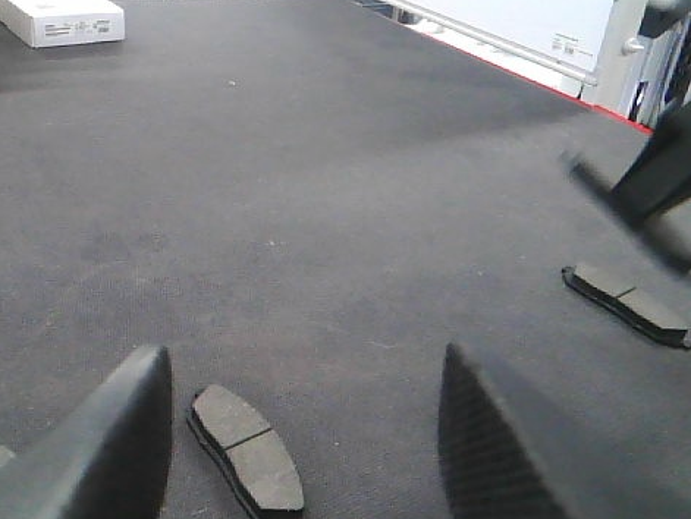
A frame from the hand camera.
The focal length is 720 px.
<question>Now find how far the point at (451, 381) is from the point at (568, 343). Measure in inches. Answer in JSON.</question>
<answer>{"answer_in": 18.4}</answer>
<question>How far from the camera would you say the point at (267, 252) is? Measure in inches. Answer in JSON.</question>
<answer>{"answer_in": 23.9}</answer>
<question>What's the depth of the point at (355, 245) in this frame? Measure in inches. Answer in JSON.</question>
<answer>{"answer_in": 25.2}</answer>
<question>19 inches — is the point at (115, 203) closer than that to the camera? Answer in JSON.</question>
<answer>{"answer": false}</answer>
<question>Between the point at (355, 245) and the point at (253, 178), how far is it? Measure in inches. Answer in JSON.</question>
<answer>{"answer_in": 6.0}</answer>
